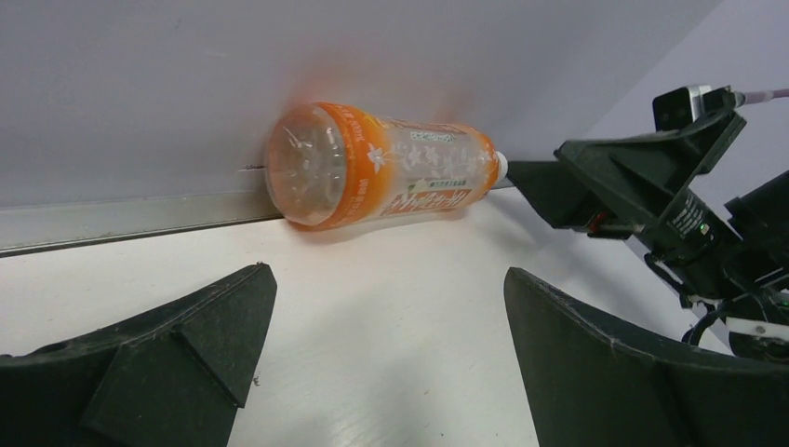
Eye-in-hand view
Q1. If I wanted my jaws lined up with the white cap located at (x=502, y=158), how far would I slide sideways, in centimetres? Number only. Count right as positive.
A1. 8.6

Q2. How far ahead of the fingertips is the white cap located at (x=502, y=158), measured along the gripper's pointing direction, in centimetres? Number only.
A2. 16.9

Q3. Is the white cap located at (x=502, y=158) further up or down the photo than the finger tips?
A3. up

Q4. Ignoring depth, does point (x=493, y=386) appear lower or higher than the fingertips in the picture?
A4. lower

